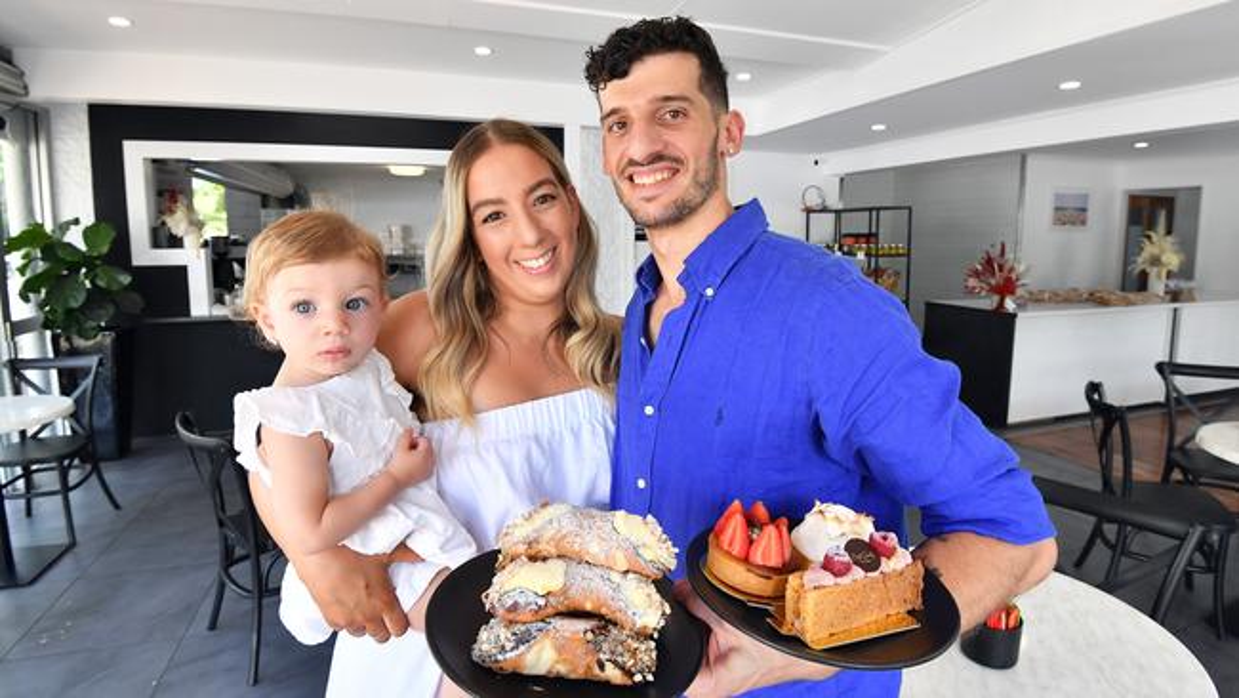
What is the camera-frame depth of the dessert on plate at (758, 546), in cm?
83.5
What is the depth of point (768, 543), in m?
0.834
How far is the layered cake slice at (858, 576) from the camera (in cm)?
78.9
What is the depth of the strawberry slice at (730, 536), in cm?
84.7
